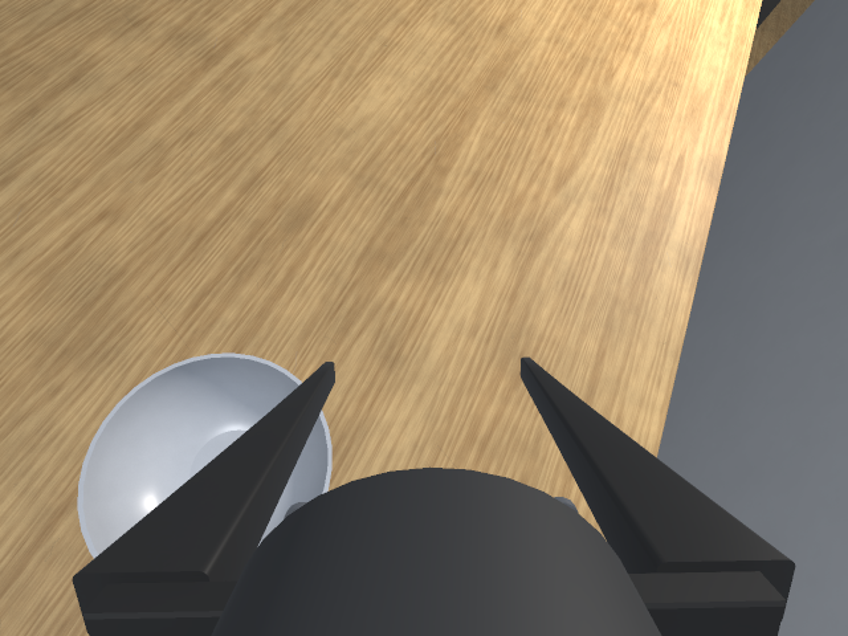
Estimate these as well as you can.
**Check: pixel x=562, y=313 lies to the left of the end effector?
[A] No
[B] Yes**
A

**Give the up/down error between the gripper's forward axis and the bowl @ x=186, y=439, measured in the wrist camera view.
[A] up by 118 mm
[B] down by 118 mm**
B

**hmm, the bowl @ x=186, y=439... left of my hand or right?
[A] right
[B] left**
B

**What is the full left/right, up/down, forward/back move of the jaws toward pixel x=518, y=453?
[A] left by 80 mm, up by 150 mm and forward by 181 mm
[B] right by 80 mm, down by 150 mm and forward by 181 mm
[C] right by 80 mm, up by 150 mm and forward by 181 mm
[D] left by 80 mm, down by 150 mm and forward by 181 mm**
B

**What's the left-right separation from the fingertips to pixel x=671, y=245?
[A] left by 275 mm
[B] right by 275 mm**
B

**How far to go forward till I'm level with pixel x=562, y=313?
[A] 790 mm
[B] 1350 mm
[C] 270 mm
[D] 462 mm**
C

